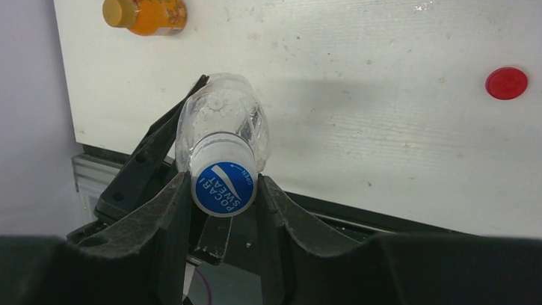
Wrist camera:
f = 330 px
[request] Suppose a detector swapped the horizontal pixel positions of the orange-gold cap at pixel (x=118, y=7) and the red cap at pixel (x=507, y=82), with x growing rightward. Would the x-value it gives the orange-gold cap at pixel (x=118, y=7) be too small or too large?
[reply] Too large.
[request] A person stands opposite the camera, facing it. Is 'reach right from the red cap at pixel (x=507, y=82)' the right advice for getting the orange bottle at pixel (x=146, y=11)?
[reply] Yes.
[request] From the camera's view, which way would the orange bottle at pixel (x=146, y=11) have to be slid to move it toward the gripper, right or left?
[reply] Right.
